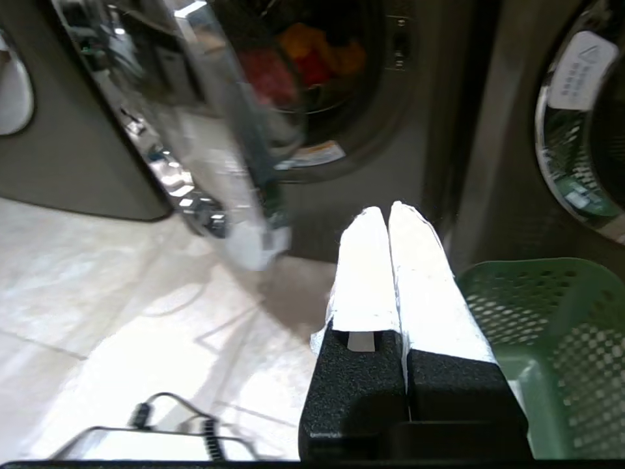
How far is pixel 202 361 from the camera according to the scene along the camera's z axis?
95.7cm

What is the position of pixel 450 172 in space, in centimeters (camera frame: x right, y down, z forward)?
(25.5, -11.5, 76.0)

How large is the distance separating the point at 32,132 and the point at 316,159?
69.2cm

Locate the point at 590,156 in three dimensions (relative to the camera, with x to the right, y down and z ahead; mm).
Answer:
(385, -108, 546)

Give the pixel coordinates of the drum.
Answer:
(305,55)

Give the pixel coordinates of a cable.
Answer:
[211,432]

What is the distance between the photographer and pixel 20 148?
1.080 metres

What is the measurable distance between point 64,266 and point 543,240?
1.172 m

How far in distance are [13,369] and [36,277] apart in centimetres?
25.3

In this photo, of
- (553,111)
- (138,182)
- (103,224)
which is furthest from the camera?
(103,224)

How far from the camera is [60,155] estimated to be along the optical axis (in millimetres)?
1059

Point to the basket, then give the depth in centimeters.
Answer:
(584, 352), 69.3 centimeters

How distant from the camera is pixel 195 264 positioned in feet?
3.674

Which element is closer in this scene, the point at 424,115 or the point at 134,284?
the point at 424,115

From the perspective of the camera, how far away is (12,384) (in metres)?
0.992

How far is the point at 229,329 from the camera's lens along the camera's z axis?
99.4 centimetres

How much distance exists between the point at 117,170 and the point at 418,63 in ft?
2.594

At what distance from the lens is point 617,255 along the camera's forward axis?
667 mm

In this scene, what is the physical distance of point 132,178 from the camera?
1.082 meters

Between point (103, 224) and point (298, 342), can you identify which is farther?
point (103, 224)
